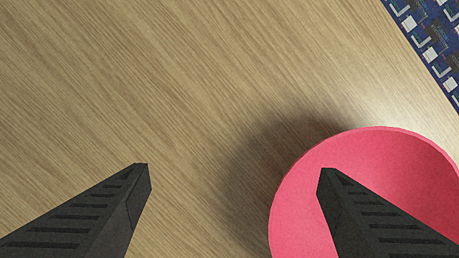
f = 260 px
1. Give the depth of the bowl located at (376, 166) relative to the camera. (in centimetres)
~25.5 cm
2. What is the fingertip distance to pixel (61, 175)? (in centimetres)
~21.8 cm
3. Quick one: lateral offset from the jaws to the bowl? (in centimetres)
right 13.8 cm
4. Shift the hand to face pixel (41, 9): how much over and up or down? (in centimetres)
left 17.0 cm and up 5.8 cm
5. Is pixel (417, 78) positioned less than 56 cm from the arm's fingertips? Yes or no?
yes
